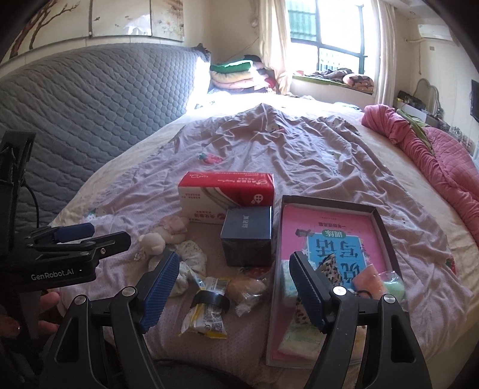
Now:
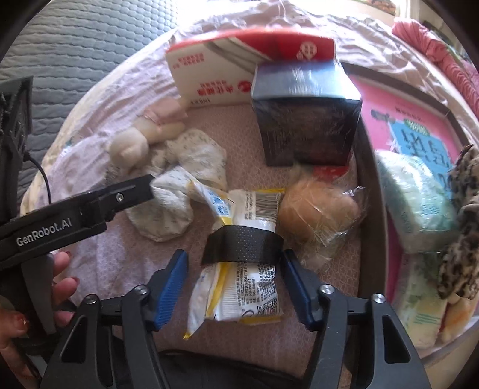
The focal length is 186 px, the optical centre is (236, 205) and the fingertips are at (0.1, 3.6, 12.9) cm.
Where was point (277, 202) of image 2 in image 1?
[226, 283]
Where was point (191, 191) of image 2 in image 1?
[188, 275]
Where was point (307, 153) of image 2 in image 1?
[248, 261]
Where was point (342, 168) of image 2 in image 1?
[268, 268]
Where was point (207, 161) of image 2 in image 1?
[197, 261]
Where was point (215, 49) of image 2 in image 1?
[206, 193]
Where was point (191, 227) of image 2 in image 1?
[186, 291]
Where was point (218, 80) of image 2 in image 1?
[206, 210]
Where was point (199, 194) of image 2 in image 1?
[192, 276]
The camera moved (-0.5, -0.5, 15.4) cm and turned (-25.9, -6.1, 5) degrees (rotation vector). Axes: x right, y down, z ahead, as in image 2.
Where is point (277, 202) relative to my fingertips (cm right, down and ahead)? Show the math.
Same point in image 1: (226, 283)
Lens distortion: small
Without the rotation = (226, 283) rotated by (25.9, 6.1, -5) degrees = (249, 195)
Shift in x = 249 − 277 = -28 px
Pixels from centre = 249 − 236 = 13 px
Depth = (focal length × move right − pixels from centre × move ahead) ÷ shift = (186 × (-0.5) − 13 × 15.4) ÷ (-28) = (-93 − 200.2) ÷ (-28) = -293.2 ÷ (-28) = 10.5 cm
Right of the camera = (x − centre x) × depth ÷ focal length = (277 − 236) × 10.5 ÷ 186 = 2.3 cm
Down from the camera = (y − centre y) × depth ÷ focal length = (202 − 205) × 10.5 ÷ 186 = -0.2 cm
From the fingertips = (right, down, depth) − fingertips = (2.3, -0.2, 10.5) − (0.1, 3.6, 12.9) = (2.2, -3.8, -2.4) cm
Between the fingers? no
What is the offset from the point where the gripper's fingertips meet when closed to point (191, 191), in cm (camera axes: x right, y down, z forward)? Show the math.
Same point in image 1: (188, 275)
Lens distortion: small
Without the rotation = (188, 275) rotated by (25.9, 6.1, -5) degrees = (213, 190)
Shift in x = 213 − 191 = 22 px
Pixels from centre = 213 − 236 = -23 px
Depth = (focal length × move right − pixels from centre × move ahead) ÷ shift = (186 × (-0.5) − (-23) × 15.4) ÷ 22 = (-93 − (-354.2)) ÷ 22 = 261.2 ÷ 22 = 11.9 cm
Right of the camera = (x − centre x) × depth ÷ focal length = (191 − 236) × 11.9 ÷ 186 = -2.9 cm
Down from the camera = (y − centre y) × depth ÷ focal length = (191 − 205) × 11.9 ÷ 186 = -0.9 cm
From the fingertips = (right, down, depth) − fingertips = (-2.9, -0.9, 11.9) − (0.1, 3.6, 12.9) = (-3.0, -4.5, -1.0) cm
Between the fingers? no
